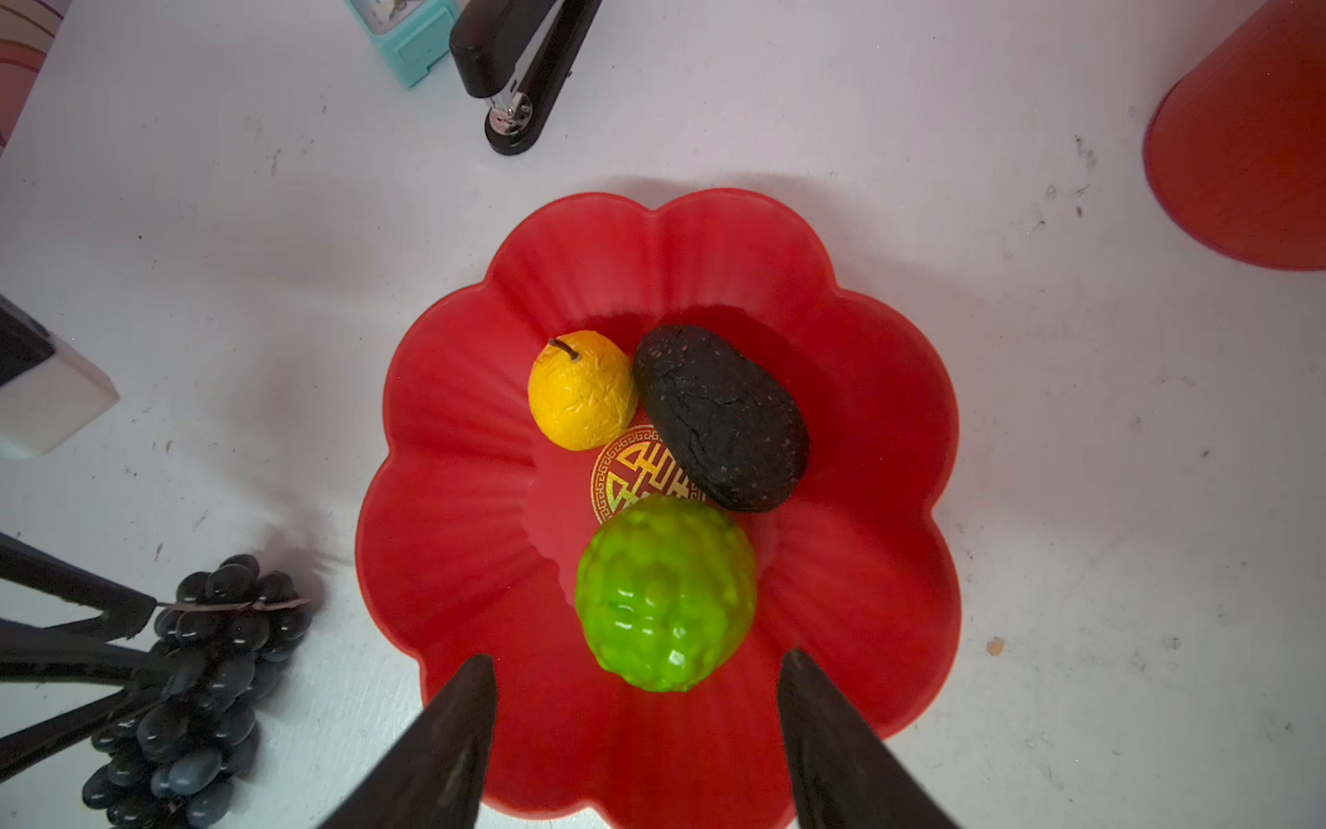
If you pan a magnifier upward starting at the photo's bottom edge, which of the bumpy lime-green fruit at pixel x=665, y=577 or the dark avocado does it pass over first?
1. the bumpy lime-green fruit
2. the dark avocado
1
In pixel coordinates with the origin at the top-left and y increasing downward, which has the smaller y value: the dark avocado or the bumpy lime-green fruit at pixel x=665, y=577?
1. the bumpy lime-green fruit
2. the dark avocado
2
